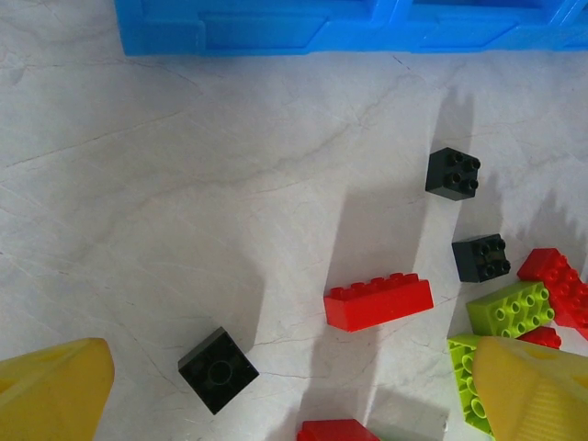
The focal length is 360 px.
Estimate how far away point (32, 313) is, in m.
0.19
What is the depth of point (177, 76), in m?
0.23
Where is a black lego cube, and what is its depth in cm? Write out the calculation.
Position in the image: (215, 367)
Edges: (197, 345), (236, 394)
Span in the image = √((236 - 197)² + (394 - 345)²) = 63 px
Real span ≈ 3.4 cm
Depth = focal length × real span / span in the image = 360 × 3.4 / 63 = 19.4 cm
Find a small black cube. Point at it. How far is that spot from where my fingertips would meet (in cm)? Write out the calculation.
Where the fingertips would meet: pixel (291, 358), depth ≈ 9.3 cm
Small black cube: pixel (480, 257), depth ≈ 26.7 cm
Ahead = object depth - fingertip depth = 26.7 - 9.3 = 17.4 cm
Right of the fingertips ≈ 14.2 cm
Down from the fingertips ≈ -0.8 cm
Straight-line distance = √(ahead² + right² + down²) = √(17.4² + 14.2² + (-0.8)²) = 22.5 cm
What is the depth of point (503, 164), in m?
0.31
